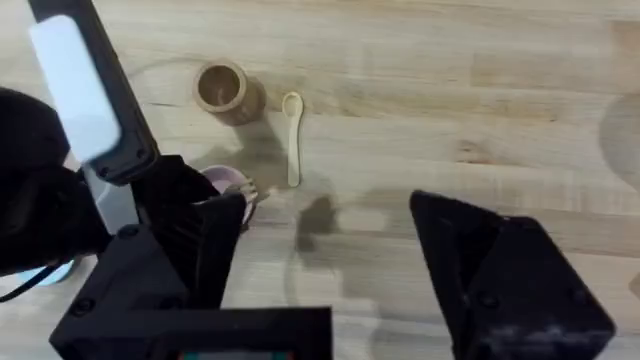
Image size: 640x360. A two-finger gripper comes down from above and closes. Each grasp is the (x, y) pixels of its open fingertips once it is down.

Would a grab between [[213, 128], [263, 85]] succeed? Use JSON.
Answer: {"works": true}

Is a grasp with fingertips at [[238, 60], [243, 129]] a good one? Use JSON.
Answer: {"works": true}

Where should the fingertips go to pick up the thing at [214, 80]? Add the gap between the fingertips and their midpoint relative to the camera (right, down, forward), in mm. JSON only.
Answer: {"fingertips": [[202, 120], [255, 72]], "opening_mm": 80, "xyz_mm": [-106, -88, 409]}

